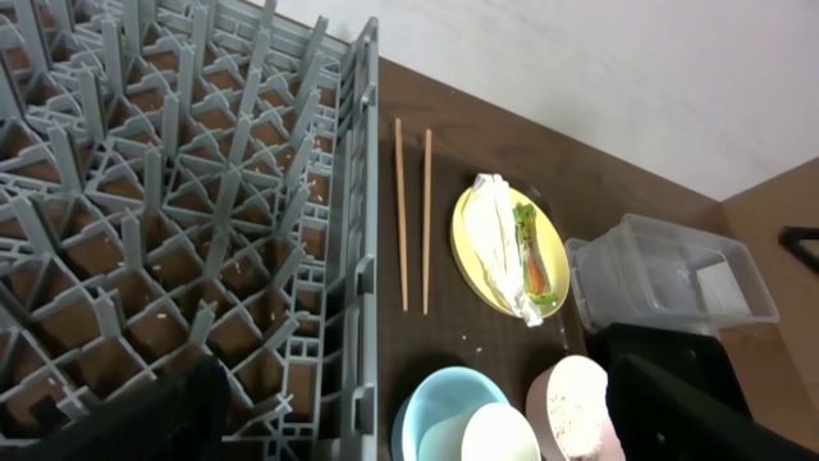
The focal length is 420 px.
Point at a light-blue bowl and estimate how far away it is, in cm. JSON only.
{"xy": [456, 389], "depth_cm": 38.1}
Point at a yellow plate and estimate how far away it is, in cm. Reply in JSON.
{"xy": [550, 243], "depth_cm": 56.8}
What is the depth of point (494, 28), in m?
0.566
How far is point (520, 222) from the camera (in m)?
0.559
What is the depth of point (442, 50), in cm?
59.1
